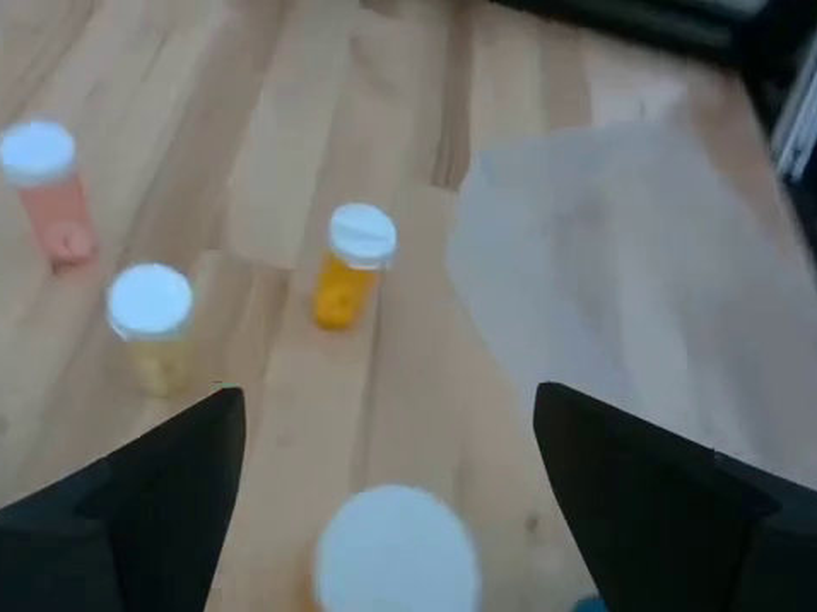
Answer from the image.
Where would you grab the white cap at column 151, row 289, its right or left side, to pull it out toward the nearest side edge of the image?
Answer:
left
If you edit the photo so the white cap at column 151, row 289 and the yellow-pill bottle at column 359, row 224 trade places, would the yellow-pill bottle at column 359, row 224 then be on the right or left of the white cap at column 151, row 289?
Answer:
left
